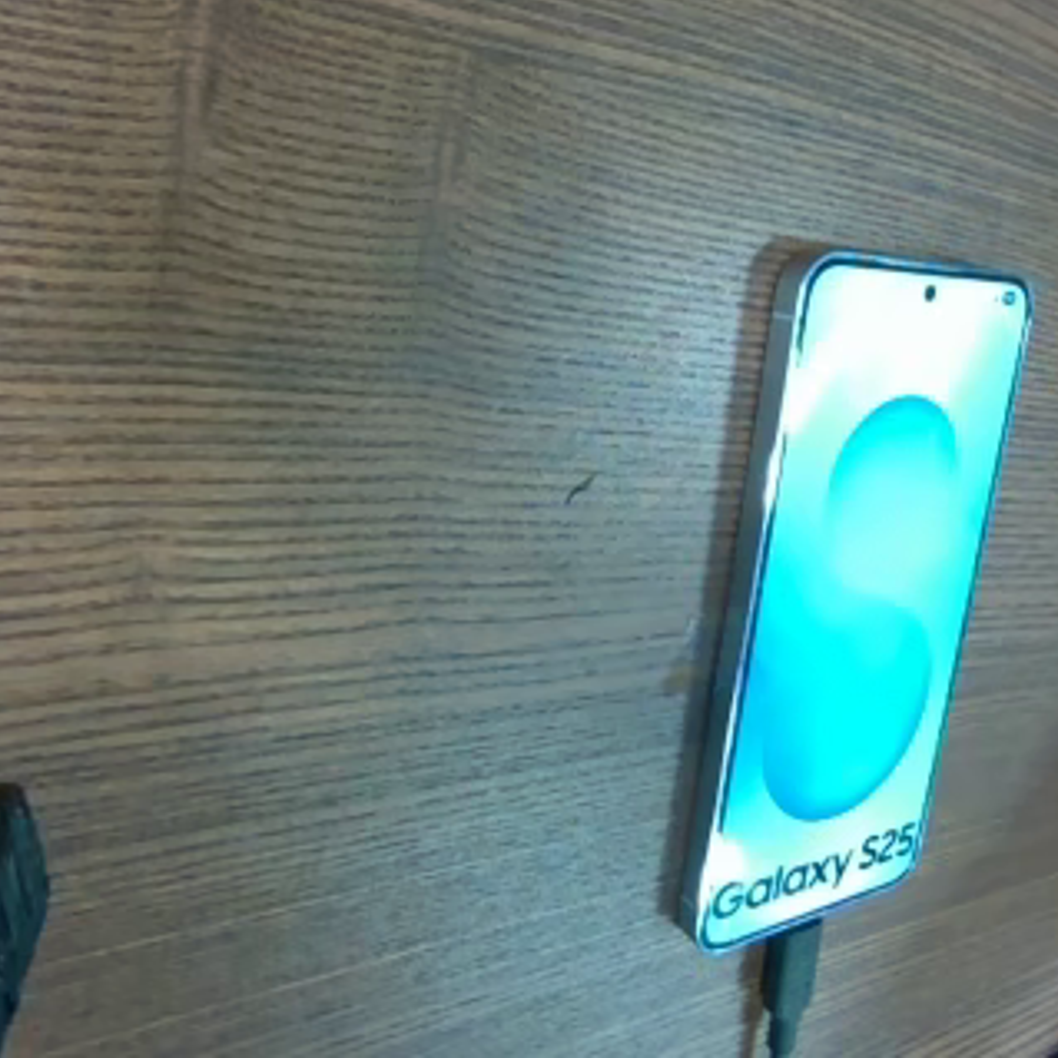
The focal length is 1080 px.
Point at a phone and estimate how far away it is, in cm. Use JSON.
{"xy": [897, 333], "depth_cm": 20.7}
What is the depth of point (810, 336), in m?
0.20
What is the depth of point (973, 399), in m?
0.23
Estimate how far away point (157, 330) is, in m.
0.14
